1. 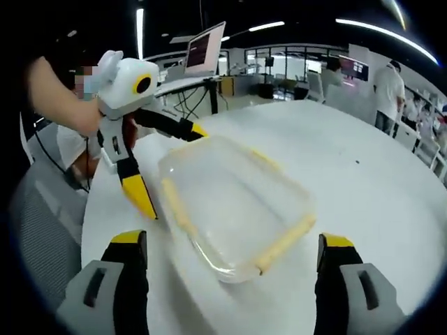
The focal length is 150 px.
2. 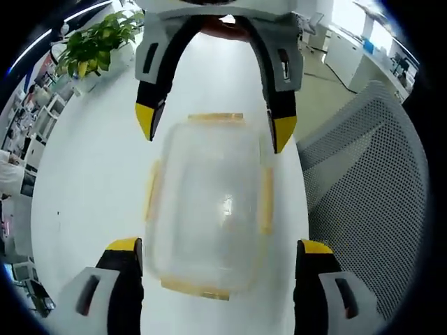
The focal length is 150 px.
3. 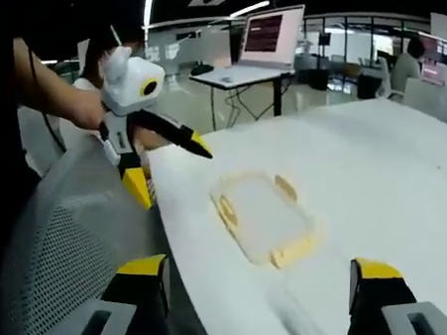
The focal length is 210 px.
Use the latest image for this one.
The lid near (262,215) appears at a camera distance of three hundred six millimetres.
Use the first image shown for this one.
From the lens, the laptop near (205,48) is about four hundred sixty-eight millimetres away.
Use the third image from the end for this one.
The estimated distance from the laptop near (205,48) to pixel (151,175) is five hundred sixty-two millimetres.
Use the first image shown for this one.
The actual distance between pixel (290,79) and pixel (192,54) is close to four thousand six hundred sixty-two millimetres.
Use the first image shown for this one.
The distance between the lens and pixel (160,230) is one hundred seventy-five millimetres.
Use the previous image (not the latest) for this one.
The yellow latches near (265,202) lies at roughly one hundred eighty-seven millimetres from the camera.
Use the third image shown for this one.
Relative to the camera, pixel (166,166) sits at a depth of four hundred sixty-nine millimetres.
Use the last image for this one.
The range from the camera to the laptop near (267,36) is six hundred seventy-two millimetres.
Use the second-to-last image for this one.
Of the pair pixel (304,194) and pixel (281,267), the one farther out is pixel (304,194).
